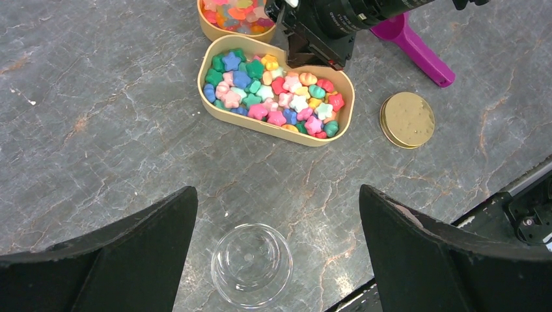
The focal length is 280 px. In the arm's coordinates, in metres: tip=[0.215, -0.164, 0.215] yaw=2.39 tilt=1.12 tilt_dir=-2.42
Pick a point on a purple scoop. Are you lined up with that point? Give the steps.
Purple scoop: at (394, 30)
Spot straight below the gripper: (247, 209)
Error right in the image ≈ 0.205 m
Error up in the image ≈ 0.254 m
Image right, in the arm's axes = (cos(yaw), sin(yaw)) = (cos(2.39), sin(2.39)) = (-0.731, 0.683)
Image up, in the arm's axes = (-sin(yaw), cos(yaw)) = (-0.683, -0.731)
Move = error right × image right + error up × image up = 0.205 × (-0.731, 0.683) + 0.254 × (-0.683, -0.731) = (-0.323, -0.046) m
Goal = tip + move = (0.215, -0.164) + (-0.323, -0.046) = (-0.108, -0.210) m
Length of the move = √((-0.323)² + (-0.046)²) = 0.326 m
Lined up (within 0.02 m)? 0.326 ≥ 0.02, so no
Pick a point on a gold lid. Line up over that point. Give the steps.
Gold lid: at (407, 118)
Spot straight below the gripper: (247, 209)
Error right in the image ≈ 0.226 m
Error up in the image ≈ 0.129 m
Image right, in the arm's axes = (cos(yaw), sin(yaw)) = (cos(2.39), sin(2.39)) = (-0.731, 0.683)
Image up, in the arm's axes = (-sin(yaw), cos(yaw)) = (-0.683, -0.731)
Move = error right × image right + error up × image up = 0.226 × (-0.731, 0.683) + 0.129 × (-0.683, -0.731) = (-0.253, 0.060) m
Goal = tip + move = (0.215, -0.164) + (-0.253, 0.060) = (-0.038, -0.104) m
Length of the move = √((-0.253)² + 0.060²) = 0.260 m
Lined up before moving (within 0.02 m)? 0.260 ≥ 0.02, so no
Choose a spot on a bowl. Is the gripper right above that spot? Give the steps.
Bowl: at (256, 48)
Spot straight below the gripper: (247, 209)
Error right in the image ≈ 0.004 m
Error up in the image ≈ 0.199 m
Image right, in the arm's axes = (cos(yaw), sin(yaw)) = (cos(2.39), sin(2.39)) = (-0.731, 0.683)
Image up, in the arm's axes = (-sin(yaw), cos(yaw)) = (-0.683, -0.731)
Move = error right × image right + error up × image up = 0.004 × (-0.731, 0.683) + 0.199 × (-0.683, -0.731) = (-0.139, -0.143) m
Goal = tip + move = (0.215, -0.164) + (-0.139, -0.143) = (0.076, -0.307) m
Length of the move = √((-0.139)² + (-0.143)²) = 0.199 m
Lined up (within 0.02 m)? 0.199 ≥ 0.02, so no
